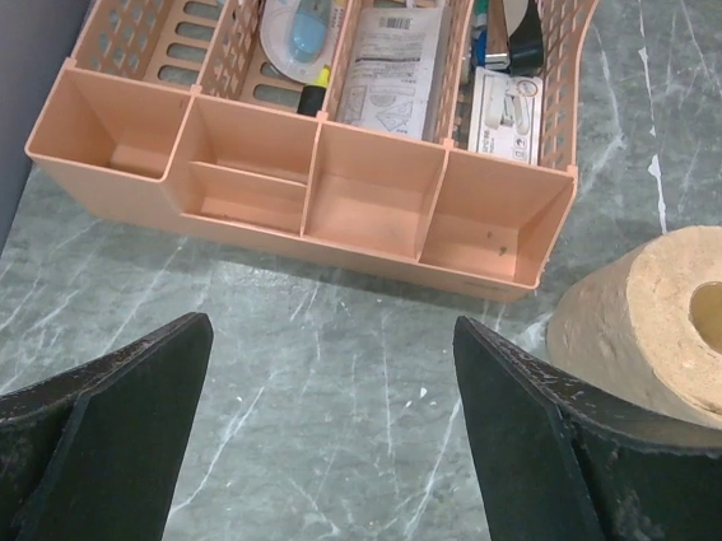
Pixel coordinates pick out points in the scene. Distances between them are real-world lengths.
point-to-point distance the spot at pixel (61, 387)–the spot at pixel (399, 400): 11.0 in.
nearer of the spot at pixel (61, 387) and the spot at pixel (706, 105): The spot at pixel (61, 387).
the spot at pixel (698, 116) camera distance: 17.6 in.
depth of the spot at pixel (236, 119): 12.4 in.
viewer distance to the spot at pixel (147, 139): 14.2 in.
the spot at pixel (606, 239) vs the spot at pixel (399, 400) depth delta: 2.1 in.
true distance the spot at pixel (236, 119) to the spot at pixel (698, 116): 16.0 in.
